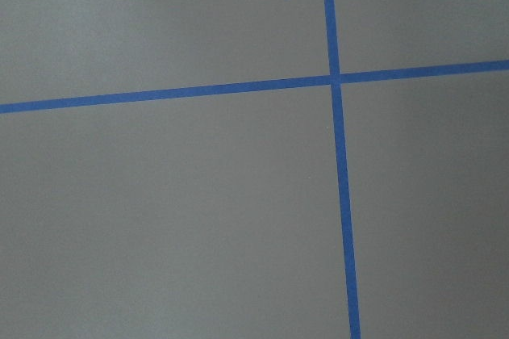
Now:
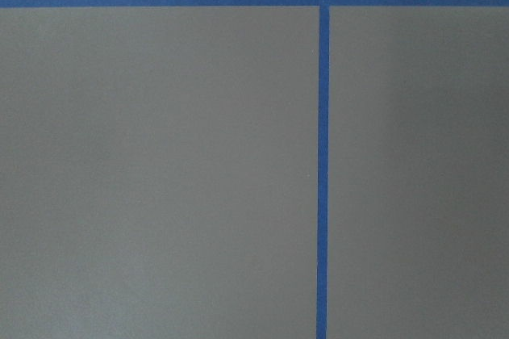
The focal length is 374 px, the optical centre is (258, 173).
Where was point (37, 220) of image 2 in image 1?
[79, 303]
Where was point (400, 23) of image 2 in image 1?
[410, 93]
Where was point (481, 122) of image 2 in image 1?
[502, 182]
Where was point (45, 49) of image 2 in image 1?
[82, 143]
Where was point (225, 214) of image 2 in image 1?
[255, 288]
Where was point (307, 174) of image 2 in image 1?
[333, 245]
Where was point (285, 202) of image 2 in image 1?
[313, 273]
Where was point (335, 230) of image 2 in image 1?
[366, 298]
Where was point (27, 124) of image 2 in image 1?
[68, 213]
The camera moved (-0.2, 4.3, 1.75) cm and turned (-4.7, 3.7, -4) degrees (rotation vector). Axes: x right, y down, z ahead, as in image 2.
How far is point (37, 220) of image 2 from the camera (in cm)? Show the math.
Match in image 1: (79, 303)
Lens distortion: small
With the camera's turn undone = (79, 303) rotated by (4.7, -3.7, 4) degrees = (45, 260)
Parallax in y = 260 - 220 = 40 px
Pixels from centre = 260 - 173 = 87 px
Depth = (focal length * move down - pixels from centre * move ahead) / parallax = (374 * 4.3 - 87 * 1.75) / 40 = (1608.2 - 152.25) / 40 = 1455.95 / 40 = 36.4 cm
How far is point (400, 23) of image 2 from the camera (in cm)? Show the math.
Match in image 1: (410, 93)
Lens distortion: small
With the camera's turn undone = (410, 93) rotated by (4.7, -3.7, 4) degrees = (391, 73)
Parallax in y = 73 - 23 = 50 px
Pixels from centre = 73 - 173 = -100 px
Depth = (focal length * move down - pixels from centre * move ahead) / parallax = (374 * 4.3 - (-100) * 1.75) / 50 = (1608.2 - (-175)) / 50 = 1783.2 / 50 = 35.7 cm
